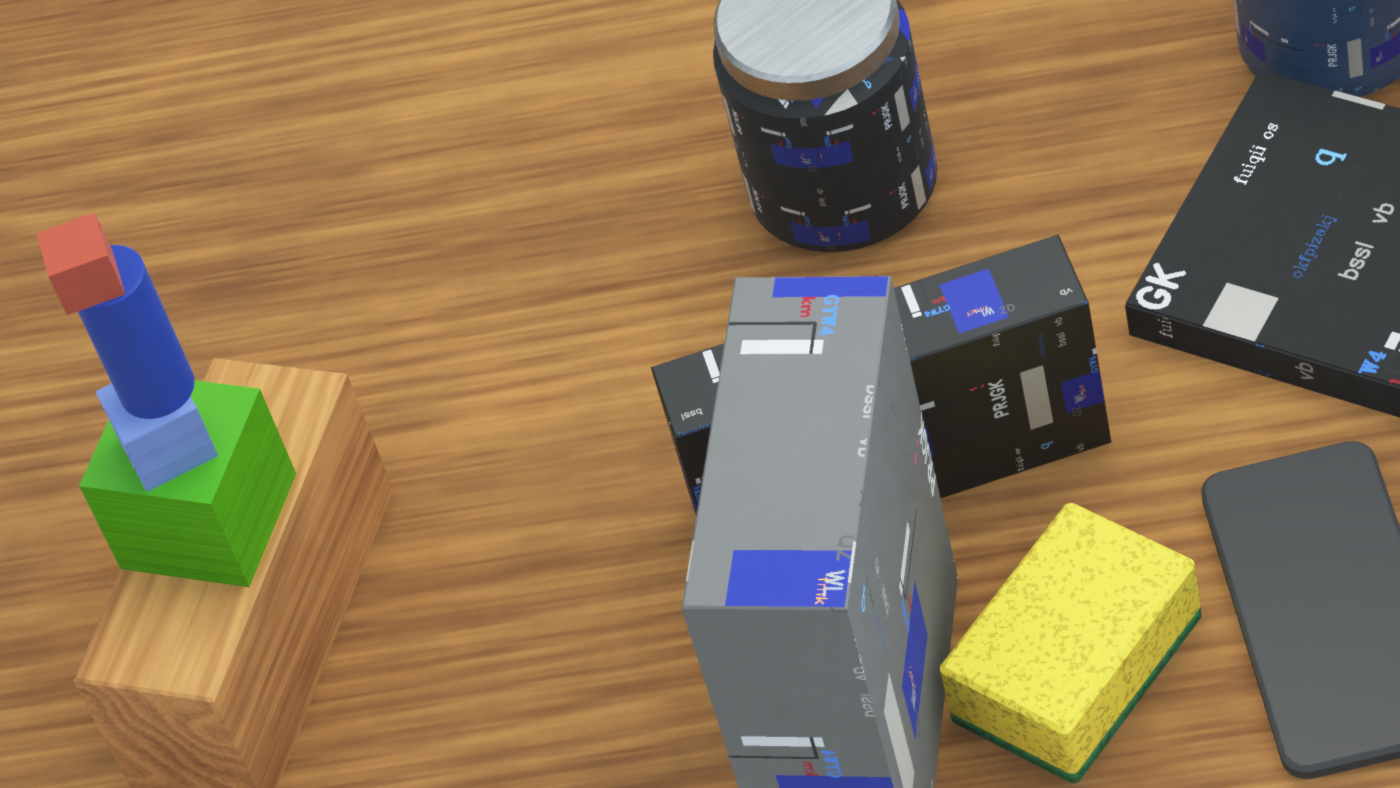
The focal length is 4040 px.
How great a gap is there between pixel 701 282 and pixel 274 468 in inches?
9.37

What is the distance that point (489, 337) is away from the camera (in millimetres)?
1732

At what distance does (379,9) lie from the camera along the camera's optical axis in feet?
6.117

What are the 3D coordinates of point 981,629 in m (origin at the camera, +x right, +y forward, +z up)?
(0.108, 1.549, -0.090)

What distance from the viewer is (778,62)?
5.399 ft

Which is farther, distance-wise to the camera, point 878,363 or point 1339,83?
point 1339,83

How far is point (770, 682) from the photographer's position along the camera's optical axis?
4.655 feet

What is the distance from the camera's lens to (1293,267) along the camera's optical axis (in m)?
1.651

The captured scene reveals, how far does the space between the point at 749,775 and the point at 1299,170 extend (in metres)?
0.390

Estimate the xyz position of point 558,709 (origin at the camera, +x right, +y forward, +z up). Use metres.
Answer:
(-0.056, 1.608, -0.125)

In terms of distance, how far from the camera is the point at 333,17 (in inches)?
73.49

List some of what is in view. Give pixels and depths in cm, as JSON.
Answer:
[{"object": "phone", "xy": [1316, 600], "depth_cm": 156.6}, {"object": "cube", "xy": [80, 263], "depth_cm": 144.6}]

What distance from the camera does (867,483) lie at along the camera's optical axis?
1.414 metres

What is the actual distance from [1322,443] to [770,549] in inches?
12.59

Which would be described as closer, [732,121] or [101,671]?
[101,671]

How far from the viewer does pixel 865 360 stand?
1440 mm

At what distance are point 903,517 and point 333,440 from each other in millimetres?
261

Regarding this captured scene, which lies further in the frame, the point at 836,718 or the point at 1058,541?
the point at 1058,541
